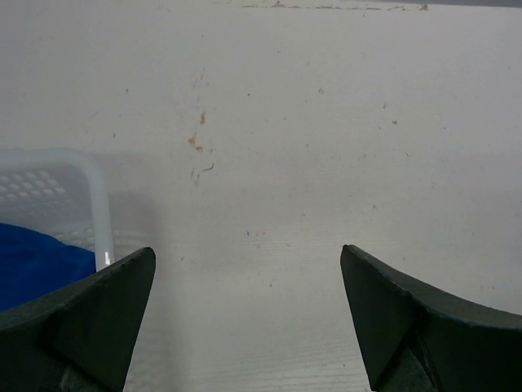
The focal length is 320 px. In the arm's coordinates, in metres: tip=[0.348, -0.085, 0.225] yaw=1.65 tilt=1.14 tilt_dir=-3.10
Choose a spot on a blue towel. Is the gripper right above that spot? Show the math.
Blue towel: pixel (38, 265)
Where the gripper would land: (240, 276)
Error right in the picture ≈ -0.179 m
Error up in the picture ≈ 0.005 m
Picture right, in the arm's axes = (cos(yaw), sin(yaw)) = (cos(1.65), sin(1.65)) = (-0.079, 0.997)
Picture up, in the arm's axes = (-sin(yaw), cos(yaw)) = (-0.997, -0.079)
Move = error right × picture right + error up × picture up = -0.179 × (-0.079, 0.997) + 0.005 × (-0.997, -0.079) = (0.009, -0.179) m
New position = tip + move = (0.348, -0.085) + (0.009, -0.179) = (0.357, -0.264) m
Distance to move = √(0.009² + (-0.179)²) = 0.179 m
Lined up (within 0.02 m)? 0.179 ≥ 0.02, so no
